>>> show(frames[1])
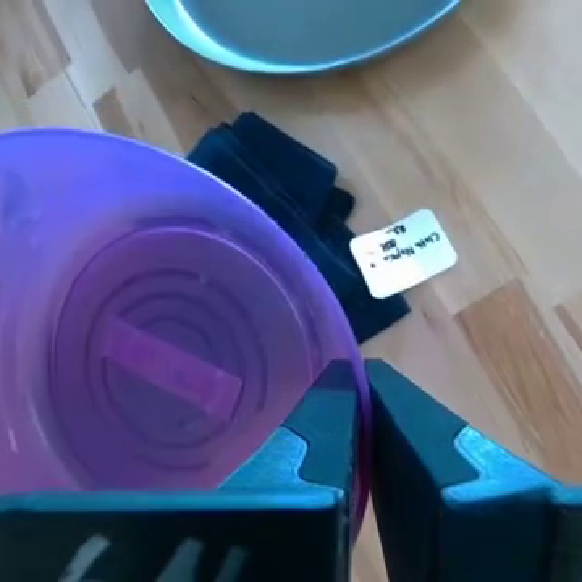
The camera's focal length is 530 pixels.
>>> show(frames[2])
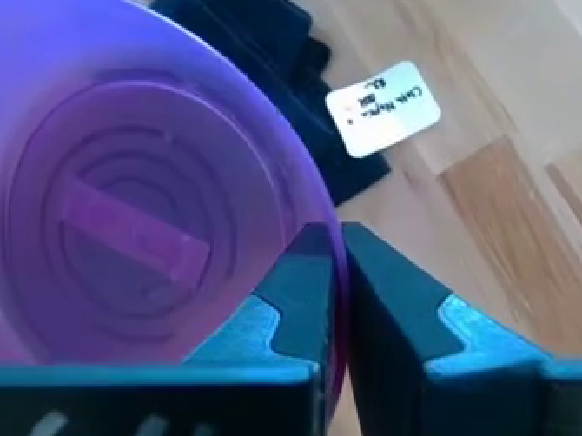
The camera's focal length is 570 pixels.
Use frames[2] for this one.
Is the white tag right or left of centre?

Right

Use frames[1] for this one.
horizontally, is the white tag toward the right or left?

Right

